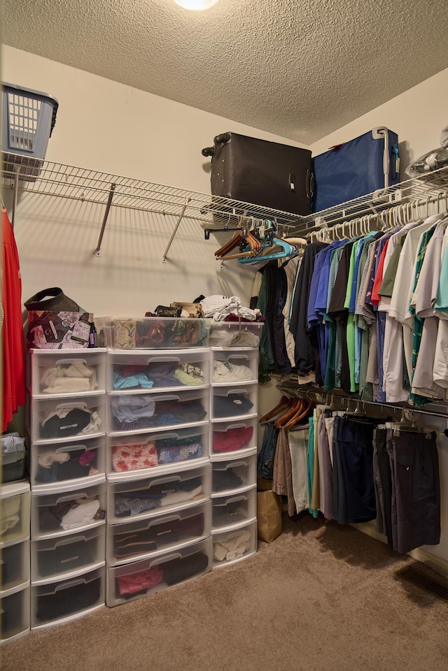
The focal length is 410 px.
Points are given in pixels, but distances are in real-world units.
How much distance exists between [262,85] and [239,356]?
5.02 ft

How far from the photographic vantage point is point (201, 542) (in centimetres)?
208

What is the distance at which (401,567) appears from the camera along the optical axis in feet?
6.92

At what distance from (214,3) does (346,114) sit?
3.87 feet

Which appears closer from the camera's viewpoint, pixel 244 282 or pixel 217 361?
pixel 217 361

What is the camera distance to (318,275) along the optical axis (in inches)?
84.9

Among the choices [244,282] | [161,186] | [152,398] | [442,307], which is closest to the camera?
[442,307]

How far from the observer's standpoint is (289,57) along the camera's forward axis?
2076 mm

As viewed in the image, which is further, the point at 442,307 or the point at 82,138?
the point at 82,138

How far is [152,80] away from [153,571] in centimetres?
256

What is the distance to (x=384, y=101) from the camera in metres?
2.45

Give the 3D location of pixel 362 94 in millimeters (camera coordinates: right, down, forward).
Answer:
(805, -1401, 2379)

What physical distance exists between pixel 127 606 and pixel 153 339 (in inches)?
47.6

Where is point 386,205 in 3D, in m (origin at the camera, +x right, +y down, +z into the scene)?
(0.89, -0.71, 2.25)

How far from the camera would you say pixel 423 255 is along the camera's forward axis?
1698mm

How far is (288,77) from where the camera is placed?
87.6 inches

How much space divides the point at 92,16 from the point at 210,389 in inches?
71.4

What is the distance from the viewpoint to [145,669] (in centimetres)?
152

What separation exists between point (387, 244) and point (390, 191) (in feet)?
1.78

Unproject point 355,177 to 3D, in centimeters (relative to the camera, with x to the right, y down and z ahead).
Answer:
(75, -90, 234)

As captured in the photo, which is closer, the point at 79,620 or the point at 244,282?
the point at 79,620

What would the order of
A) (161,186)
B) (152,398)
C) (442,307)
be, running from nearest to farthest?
(442,307) < (152,398) < (161,186)

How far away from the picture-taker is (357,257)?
6.44 ft
